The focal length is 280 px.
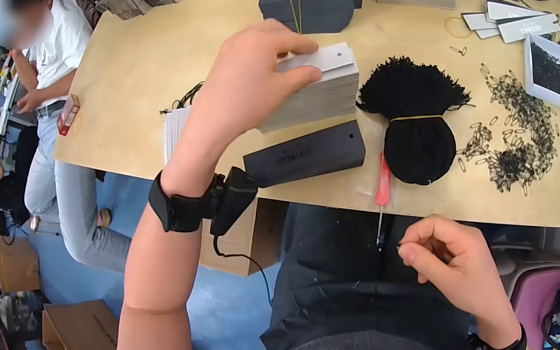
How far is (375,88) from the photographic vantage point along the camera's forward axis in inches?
12.48

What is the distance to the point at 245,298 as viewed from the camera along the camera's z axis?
1.05m

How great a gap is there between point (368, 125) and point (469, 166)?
0.14 m

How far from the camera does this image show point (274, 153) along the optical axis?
0.28 meters

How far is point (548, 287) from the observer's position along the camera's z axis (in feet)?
1.25

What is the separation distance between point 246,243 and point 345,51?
2.120 feet

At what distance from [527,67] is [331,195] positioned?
343 mm

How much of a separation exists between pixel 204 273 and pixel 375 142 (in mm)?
1038

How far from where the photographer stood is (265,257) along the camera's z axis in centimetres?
92.9

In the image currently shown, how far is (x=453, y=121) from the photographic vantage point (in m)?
0.29

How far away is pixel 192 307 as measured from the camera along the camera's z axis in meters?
1.17

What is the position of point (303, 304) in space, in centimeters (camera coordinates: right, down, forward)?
(3.3, 22.1, 44.2)

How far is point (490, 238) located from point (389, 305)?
29.78 inches

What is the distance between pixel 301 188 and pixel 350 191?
0.203ft

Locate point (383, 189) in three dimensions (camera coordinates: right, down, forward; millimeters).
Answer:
(118, 16, 304)

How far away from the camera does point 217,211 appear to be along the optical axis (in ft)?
0.84

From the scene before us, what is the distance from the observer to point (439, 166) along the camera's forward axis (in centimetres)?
26.3

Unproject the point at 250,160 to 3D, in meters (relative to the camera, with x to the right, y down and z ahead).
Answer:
(-0.030, -0.015, 0.290)

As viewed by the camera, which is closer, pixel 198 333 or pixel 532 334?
pixel 532 334
